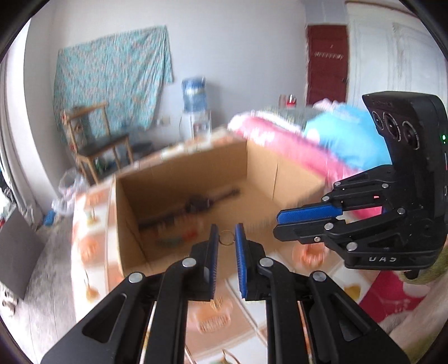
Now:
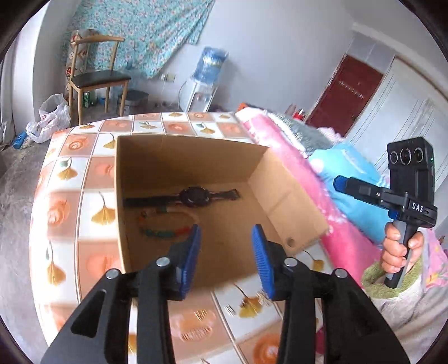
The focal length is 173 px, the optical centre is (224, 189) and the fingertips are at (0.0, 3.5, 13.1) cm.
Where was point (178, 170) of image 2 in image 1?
[178, 188]
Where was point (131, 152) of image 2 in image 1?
[132, 187]
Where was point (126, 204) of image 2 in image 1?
[140, 228]
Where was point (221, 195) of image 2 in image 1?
[222, 195]
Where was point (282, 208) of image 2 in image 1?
[280, 185]
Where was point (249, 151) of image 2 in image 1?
[234, 151]
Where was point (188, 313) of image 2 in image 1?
[203, 304]
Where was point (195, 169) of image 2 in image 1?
[193, 183]
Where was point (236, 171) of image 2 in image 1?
[231, 172]
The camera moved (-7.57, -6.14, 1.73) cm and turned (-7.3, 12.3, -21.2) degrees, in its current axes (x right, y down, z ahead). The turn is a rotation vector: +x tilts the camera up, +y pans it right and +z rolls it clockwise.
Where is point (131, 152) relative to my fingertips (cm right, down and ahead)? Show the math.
Match in image 1: (132, 187)
Lens distortion: too large to triangulate
Estimated depth ≈ 23.7 cm
Right of the camera ≈ -14.4 cm
Down from the camera ≈ -5.7 cm
From the fingertips = (right, down, depth) - fingertips = (-14.4, -5.7, 23.7) - (0.0, 3.5, 13.1) = (-14.4, -9.2, 10.6) cm
Would closing now pinch that exact spot? no
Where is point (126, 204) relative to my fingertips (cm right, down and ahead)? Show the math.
Match in image 1: (140, 228)
Lens distortion: large, but it mostly cancels out here
With the camera's turn undone = (140, 228) rotated by (7.3, -12.3, 21.2) degrees = (84, 165)
Shift in x = 84 - 126 = -42 px
Pixels from centre = 84 - 224 = -140 px
Depth = (focal length · move right - pixels from centre · move ahead) / shift = (173 · (-7.57) - (-140) · 1.73) / (-42) = (-1309.61 - (-242.2)) / (-42) = -1067.41 / (-42) = 25.4 cm
Right of the camera ≈ -16.4 cm
Down from the camera ≈ 2.6 cm
From the fingertips = (right, down, depth) - fingertips = (-16.4, 2.6, 25.4) - (0.0, 3.5, 13.1) = (-16.4, -0.9, 12.3) cm
Would closing now pinch that exact spot? no
